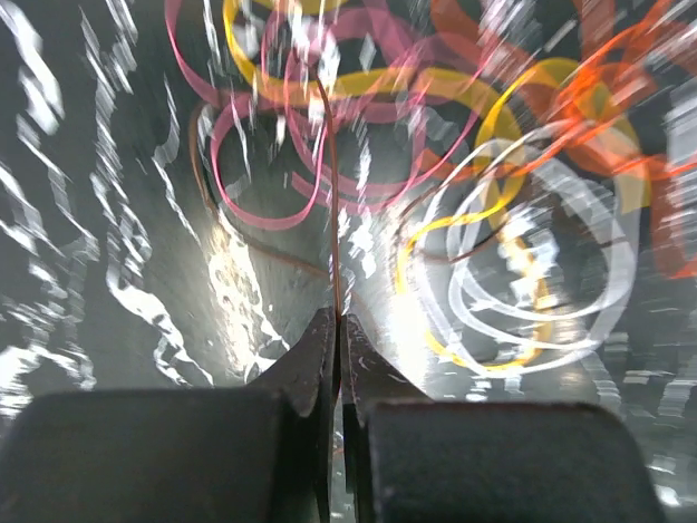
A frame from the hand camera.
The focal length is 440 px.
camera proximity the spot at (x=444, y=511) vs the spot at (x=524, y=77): spot at (x=444, y=511)
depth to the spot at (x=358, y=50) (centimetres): 23
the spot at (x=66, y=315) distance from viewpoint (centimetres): 24
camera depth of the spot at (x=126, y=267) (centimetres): 24
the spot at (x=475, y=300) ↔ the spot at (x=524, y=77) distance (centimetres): 13
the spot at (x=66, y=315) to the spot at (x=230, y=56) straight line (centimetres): 17
